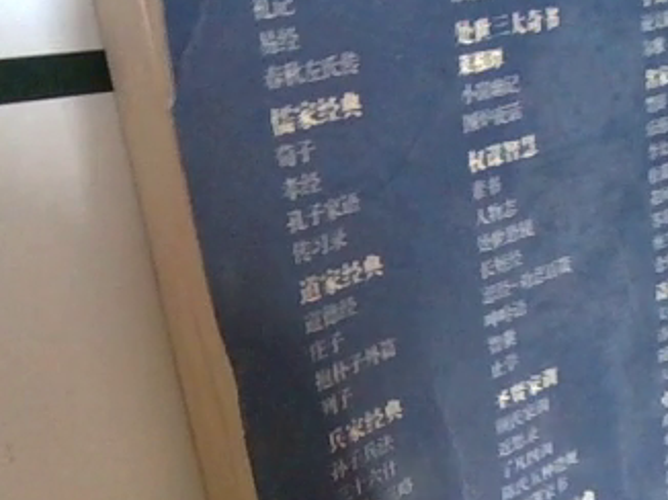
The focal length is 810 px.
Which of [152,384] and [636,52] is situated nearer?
[152,384]

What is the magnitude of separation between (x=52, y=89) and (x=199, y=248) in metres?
0.021

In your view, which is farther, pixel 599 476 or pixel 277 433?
pixel 599 476

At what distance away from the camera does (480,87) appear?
0.092 metres

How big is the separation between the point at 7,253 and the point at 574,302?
2.70 inches

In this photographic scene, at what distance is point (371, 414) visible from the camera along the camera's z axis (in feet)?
0.286

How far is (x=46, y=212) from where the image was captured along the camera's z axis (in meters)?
0.076

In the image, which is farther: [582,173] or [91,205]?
[582,173]

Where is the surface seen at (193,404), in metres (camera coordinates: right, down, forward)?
(-0.015, 0.016, 0.085)

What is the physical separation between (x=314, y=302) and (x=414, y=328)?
0.014m

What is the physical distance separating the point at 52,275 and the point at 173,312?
0.012 metres

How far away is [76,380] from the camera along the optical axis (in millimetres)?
79

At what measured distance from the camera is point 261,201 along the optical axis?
76 millimetres

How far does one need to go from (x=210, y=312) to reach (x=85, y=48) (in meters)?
0.028

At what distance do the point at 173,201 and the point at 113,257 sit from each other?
10 mm

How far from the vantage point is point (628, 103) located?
0.107 m

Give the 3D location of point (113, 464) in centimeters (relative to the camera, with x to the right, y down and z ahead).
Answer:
(-2.3, 2.2, 8.2)

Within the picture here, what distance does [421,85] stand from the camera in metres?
0.087

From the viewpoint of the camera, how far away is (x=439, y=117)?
0.290 ft

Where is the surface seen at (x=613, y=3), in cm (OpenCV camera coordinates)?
(3.5, -3.1, 10.4)

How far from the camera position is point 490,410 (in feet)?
0.321
